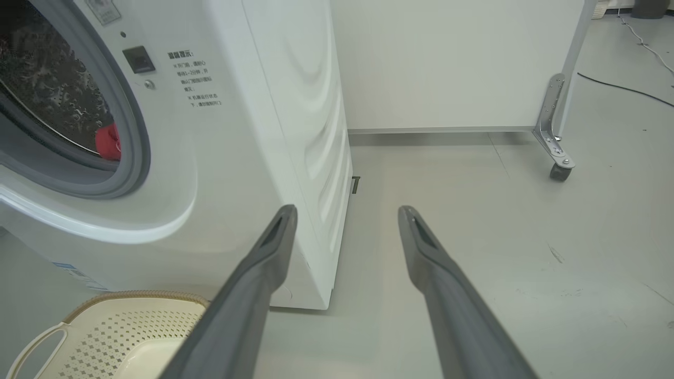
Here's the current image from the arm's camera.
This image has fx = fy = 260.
In this image, the depth of the point at 547,80 is roughly 65.4 centimetres.
In this image, the depth of the point at 90,220 is roughly 39.9 centimetres.
In this image, the depth of the point at 595,243 is roughly 50.9 centimetres.
In this image, the depth of the point at 221,276 is roughly 41.9 centimetres.
In this image, the depth of the point at 565,29 is roughly 57.2 centimetres.
